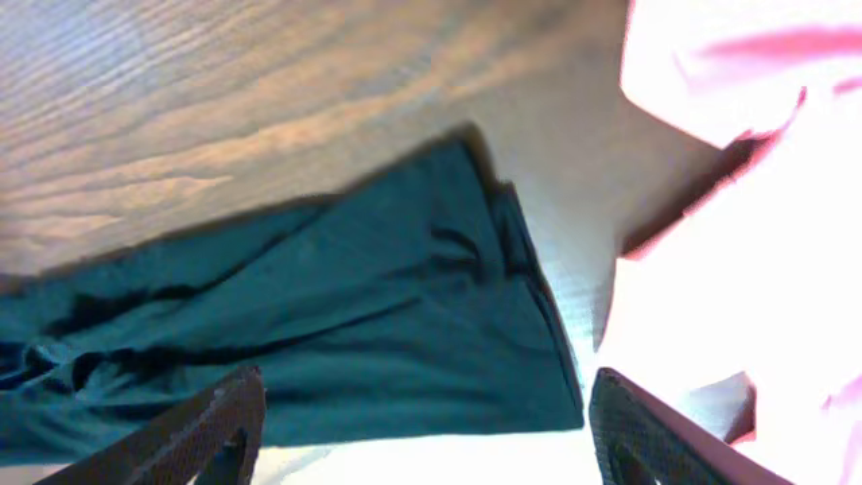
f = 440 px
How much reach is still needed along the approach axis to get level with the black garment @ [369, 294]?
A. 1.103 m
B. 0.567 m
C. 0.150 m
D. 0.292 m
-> C
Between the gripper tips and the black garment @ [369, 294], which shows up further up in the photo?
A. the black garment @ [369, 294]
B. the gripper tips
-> A
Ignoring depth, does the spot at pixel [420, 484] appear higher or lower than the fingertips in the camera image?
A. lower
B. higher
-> A
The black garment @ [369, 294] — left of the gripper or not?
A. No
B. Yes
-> B
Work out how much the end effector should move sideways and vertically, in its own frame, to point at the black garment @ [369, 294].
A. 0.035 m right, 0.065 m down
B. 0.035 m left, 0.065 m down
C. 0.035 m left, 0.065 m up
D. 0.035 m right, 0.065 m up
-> B
